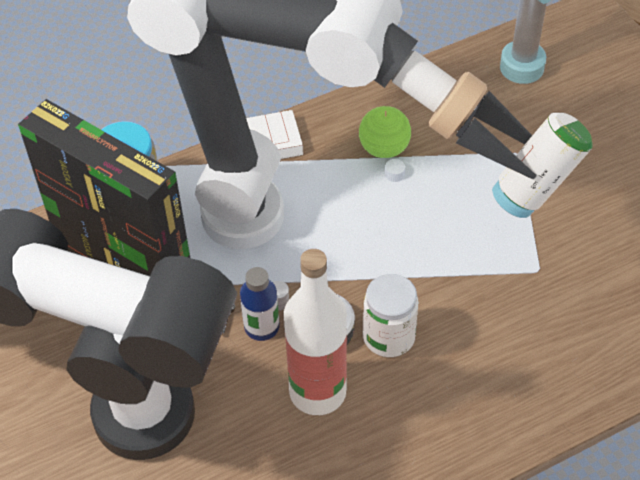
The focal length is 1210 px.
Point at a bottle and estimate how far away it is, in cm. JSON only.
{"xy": [316, 340], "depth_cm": 143.8}
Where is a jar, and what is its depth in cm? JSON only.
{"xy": [544, 161], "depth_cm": 144.5}
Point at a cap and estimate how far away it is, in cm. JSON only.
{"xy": [394, 170], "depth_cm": 180.6}
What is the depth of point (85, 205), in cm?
156.6
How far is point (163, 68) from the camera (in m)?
2.997
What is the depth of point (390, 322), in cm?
156.7
